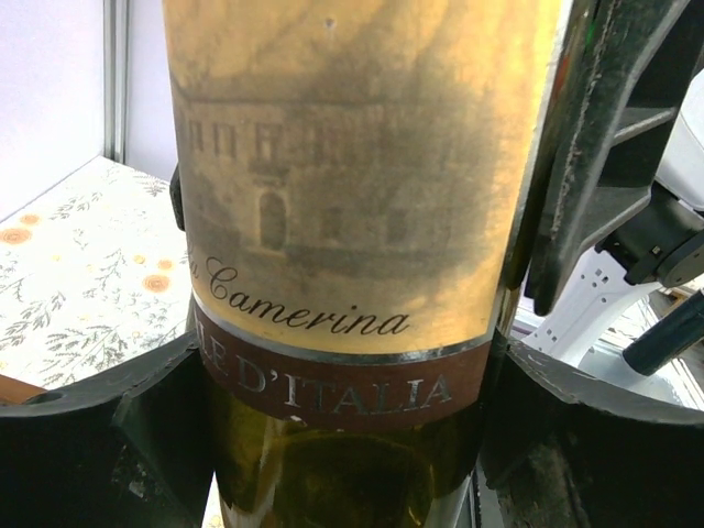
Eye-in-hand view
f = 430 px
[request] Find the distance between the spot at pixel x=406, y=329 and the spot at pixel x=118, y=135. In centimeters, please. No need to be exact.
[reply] Approximately 88 cm.
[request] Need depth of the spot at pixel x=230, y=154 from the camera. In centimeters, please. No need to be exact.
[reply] About 6 cm.
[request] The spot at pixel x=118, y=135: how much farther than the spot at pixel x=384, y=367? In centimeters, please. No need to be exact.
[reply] Around 72 cm, I think.
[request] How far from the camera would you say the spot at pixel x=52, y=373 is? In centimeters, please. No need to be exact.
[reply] It's about 48 cm away.
